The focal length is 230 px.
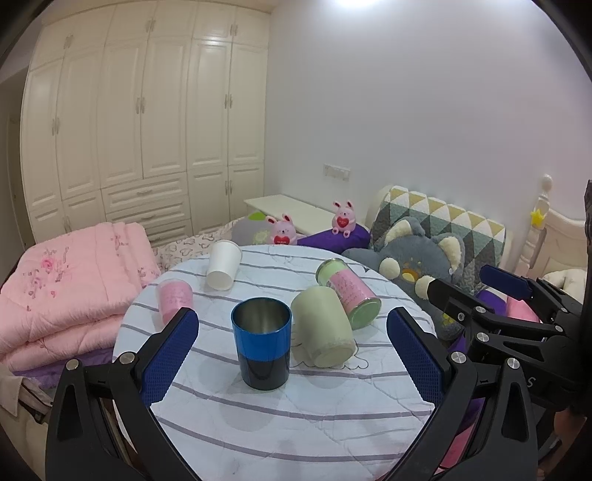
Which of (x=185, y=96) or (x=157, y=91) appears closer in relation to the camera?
(x=157, y=91)

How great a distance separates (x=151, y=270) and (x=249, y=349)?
90.7 centimetres

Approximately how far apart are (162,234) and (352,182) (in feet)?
5.37

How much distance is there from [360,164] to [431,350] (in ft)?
4.72

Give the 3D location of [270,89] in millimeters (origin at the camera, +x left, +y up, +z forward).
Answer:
(199, 1456, 1807)

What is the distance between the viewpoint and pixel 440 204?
921 mm

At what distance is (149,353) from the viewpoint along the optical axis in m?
0.07

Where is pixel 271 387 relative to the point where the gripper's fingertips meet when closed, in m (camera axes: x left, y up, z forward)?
(0.025, -0.146, 0.114)

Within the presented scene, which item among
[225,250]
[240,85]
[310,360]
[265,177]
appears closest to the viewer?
[310,360]

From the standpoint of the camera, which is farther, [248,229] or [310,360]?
[248,229]

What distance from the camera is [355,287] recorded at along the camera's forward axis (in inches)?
14.05

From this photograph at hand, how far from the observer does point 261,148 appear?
212.6cm

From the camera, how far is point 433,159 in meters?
0.96

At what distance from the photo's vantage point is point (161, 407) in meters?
0.19

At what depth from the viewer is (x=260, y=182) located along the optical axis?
2.27 m

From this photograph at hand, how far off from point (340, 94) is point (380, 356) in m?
1.55

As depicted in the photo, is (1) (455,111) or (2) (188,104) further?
(2) (188,104)

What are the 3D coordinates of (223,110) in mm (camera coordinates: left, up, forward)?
(612, 1186, 1733)

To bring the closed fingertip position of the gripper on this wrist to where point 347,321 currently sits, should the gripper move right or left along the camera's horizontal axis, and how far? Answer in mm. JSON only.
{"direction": "right", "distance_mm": 78}

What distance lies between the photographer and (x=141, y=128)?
53.68 inches

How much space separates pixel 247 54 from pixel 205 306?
2264mm

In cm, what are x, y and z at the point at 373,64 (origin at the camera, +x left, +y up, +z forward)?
(-50.1, 109.5, 101.6)

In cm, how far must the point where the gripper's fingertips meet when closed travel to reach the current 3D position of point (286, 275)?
36.3

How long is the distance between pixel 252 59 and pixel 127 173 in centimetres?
154.8

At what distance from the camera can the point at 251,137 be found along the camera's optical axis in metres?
2.01

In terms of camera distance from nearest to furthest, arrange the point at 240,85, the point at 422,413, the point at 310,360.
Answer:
1. the point at 422,413
2. the point at 310,360
3. the point at 240,85

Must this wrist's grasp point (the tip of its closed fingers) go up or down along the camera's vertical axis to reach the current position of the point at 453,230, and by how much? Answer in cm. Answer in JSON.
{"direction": "up", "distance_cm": 8.9}
